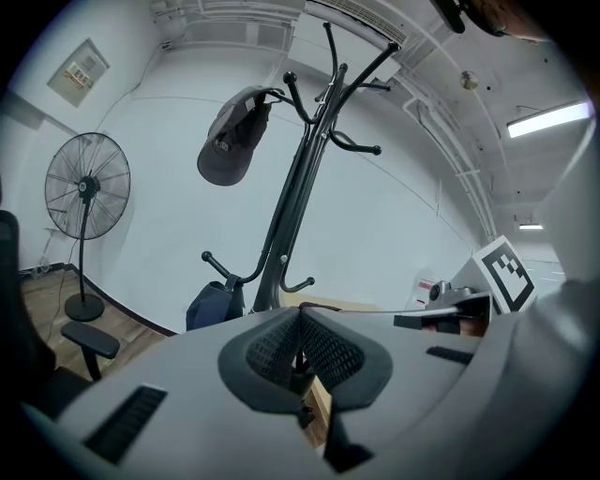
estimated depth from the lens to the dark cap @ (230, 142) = 0.31 meters
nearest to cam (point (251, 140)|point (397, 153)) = Point (251, 140)
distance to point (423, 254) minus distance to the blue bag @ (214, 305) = 1.38 meters
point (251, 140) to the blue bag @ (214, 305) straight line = 0.41 meters
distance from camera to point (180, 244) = 0.93 meters
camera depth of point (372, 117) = 1.35 meters
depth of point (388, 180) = 1.42 meters
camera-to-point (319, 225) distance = 1.23 meters
